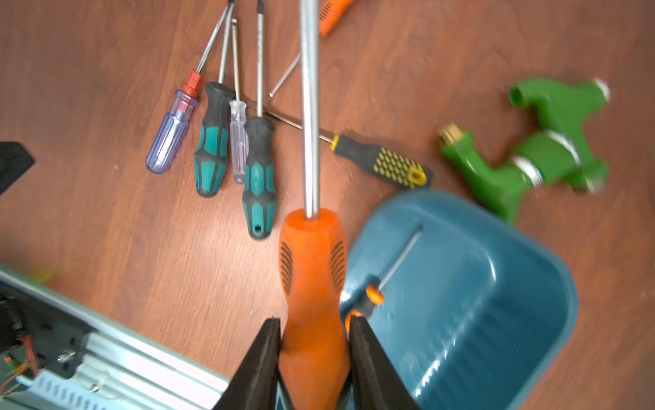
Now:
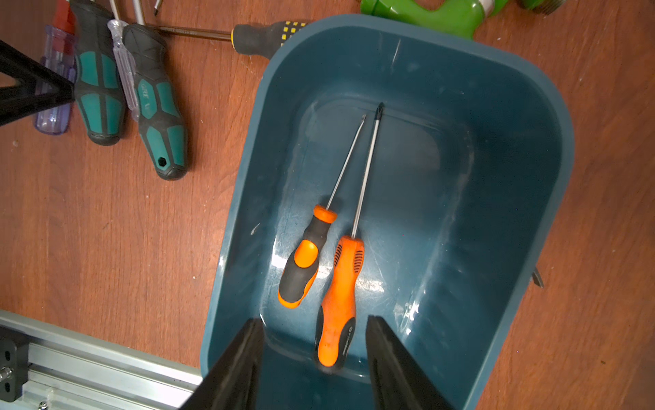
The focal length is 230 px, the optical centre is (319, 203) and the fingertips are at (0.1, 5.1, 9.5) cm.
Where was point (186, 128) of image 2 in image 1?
[276, 200]
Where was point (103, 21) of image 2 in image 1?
[228, 100]
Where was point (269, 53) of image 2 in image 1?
[362, 167]
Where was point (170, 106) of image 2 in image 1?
[271, 184]
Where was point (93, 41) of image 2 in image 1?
[218, 117]
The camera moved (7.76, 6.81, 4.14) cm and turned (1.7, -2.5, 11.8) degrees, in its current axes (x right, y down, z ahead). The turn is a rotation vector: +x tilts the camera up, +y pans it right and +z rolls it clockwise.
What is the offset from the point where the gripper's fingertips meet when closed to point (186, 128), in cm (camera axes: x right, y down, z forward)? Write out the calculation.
Match in image 1: (276, 200)
Lens distortion: small
With the camera's turn undone = (276, 200) rotated by (-1.7, 2.5, -11.8) degrees = (287, 215)
Parallax in x = 287 - 186 = 101 px
Pixels from centre = 287 - 319 = -32 px
Depth = (focal length * move right - pixels from centre * move ahead) / parallax = (230 * 7.76 - (-32) * 4.14) / 101 = (1784.8 - (-132.48)) / 101 = 1917.28 / 101 = 19.0 cm
Right of the camera ~ -11.1 cm
Down from the camera ~ -5.7 cm
From the fingertips = (right, down, depth) - fingertips = (-11.1, -5.7, 19.0) - (0.1, 5.1, 9.5) = (-11.2, -10.8, 9.5) cm
Between the fingers? no
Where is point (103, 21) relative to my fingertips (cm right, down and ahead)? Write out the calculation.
Match in image 1: (228, 100)
Lens distortion: small
With the camera's turn undone = (228, 100) rotated by (-1.7, 2.5, -11.8) degrees = (223, 129)
Parallax in x = 223 - 103 = 120 px
Pixels from centre = 223 - 319 = -96 px
Depth = (focal length * move right - pixels from centre * move ahead) / parallax = (230 * 7.76 - (-96) * 4.14) / 120 = (1784.8 - (-397.44)) / 120 = 2182.24 / 120 = 18.2 cm
Right of the camera ~ -17.2 cm
Down from the camera ~ -13.5 cm
From the fingertips = (right, down, depth) - fingertips = (-17.2, -13.5, 18.2) - (0.1, 5.1, 9.5) = (-17.3, -18.6, 8.7) cm
Between the fingers? no
